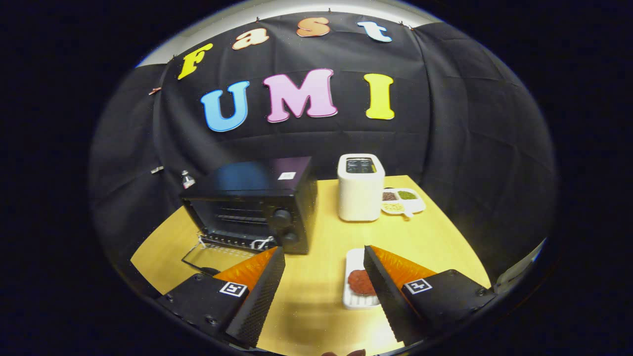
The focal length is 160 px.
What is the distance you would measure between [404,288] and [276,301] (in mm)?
284

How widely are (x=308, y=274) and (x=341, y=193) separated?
0.802 ft

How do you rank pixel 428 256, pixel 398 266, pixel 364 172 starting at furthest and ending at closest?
pixel 364 172, pixel 428 256, pixel 398 266

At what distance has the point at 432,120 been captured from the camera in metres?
0.719

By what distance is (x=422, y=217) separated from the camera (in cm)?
40.5

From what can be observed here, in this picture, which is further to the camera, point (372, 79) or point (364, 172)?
point (372, 79)

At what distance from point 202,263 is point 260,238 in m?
0.213

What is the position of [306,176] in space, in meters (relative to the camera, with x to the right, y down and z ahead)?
(-0.036, -0.022, 0.382)

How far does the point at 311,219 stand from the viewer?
40.2 centimetres

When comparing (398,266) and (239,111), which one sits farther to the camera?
(239,111)

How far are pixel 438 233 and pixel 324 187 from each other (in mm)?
465

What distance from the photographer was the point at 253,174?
0.375m

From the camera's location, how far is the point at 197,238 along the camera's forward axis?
0.401 metres

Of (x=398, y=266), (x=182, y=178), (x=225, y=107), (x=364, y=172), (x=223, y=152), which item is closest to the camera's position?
(x=398, y=266)

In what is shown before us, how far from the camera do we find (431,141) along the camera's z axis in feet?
2.542

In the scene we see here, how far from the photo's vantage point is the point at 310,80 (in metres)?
0.643

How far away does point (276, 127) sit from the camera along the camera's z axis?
0.759 meters

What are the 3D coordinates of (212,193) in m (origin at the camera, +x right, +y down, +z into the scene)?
(-0.236, 0.022, 0.294)

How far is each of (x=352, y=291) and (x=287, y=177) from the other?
282 millimetres

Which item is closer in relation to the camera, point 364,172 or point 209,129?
point 364,172

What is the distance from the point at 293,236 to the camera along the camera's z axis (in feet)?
1.003

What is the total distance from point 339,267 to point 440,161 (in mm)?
890

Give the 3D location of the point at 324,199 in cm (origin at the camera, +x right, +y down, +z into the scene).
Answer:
(0.8, 6.1, 57.4)
